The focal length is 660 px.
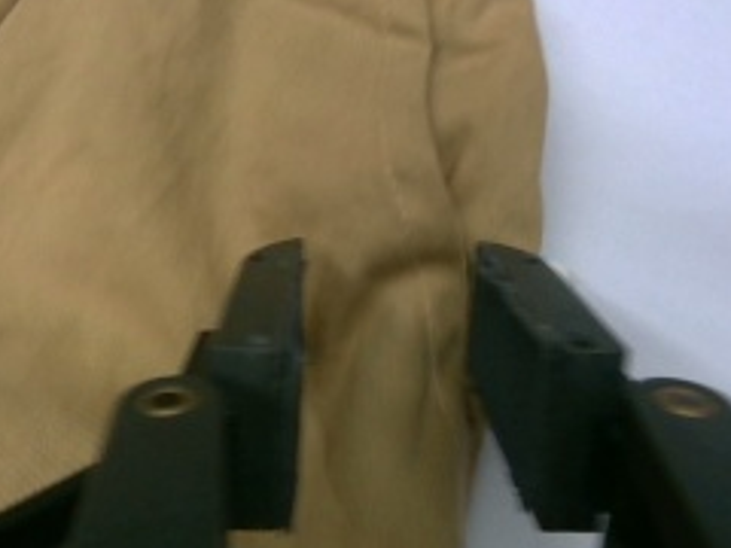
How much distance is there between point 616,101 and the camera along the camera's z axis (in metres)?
0.144

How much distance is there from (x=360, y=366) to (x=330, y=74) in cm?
5.4

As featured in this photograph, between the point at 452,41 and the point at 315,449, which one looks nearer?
the point at 315,449

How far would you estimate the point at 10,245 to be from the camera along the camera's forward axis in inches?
4.13

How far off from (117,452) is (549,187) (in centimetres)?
10.4

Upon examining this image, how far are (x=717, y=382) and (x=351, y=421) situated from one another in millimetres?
75

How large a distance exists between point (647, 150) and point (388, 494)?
0.306 feet

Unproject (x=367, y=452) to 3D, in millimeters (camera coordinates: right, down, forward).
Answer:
(0, 25, 94)

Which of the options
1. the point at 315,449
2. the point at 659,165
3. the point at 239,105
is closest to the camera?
the point at 315,449

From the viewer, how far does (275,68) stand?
0.121 meters

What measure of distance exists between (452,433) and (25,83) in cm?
9.8

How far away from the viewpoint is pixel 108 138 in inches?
4.47

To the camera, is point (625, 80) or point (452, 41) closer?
point (452, 41)

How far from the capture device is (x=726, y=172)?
5.52 inches

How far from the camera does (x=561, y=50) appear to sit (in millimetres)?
147

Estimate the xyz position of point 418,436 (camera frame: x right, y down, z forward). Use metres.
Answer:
(0.007, 0.023, 0.095)

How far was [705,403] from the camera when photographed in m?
0.070

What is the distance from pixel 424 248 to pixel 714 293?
66 mm

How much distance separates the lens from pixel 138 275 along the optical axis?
0.104 metres

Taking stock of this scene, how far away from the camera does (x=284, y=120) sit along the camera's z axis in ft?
0.378

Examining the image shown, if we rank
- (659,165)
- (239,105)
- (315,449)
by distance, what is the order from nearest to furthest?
(315,449), (239,105), (659,165)

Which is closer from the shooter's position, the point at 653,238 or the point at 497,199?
the point at 497,199

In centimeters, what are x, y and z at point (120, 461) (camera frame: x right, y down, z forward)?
(-2.2, 1.7, 5.9)
